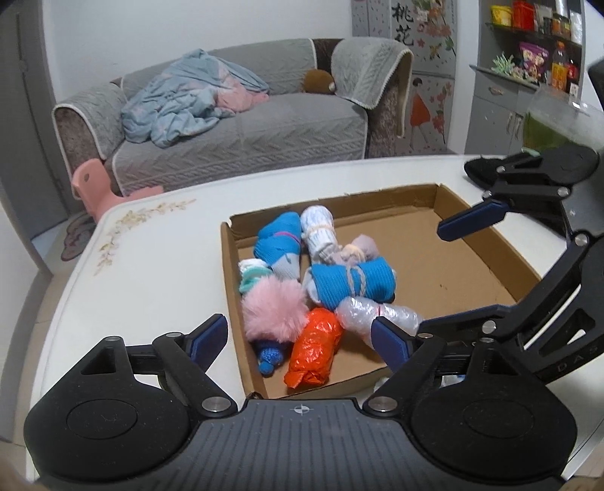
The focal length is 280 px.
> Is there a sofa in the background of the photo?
Yes, there is a sofa in the background.
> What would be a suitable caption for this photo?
Gripper facing a box of assorted bundles
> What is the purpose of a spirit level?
A spirit level is used to check whether a surface is horizontal or vertical.
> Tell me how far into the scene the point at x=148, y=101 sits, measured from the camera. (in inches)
42.4 inches
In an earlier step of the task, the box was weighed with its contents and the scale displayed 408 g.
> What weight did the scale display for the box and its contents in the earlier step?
The scale displayed 408 g.
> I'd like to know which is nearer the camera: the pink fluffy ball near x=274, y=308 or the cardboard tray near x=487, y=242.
the pink fluffy ball
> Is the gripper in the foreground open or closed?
The gripper in the foreground is open, with its jaws apart.
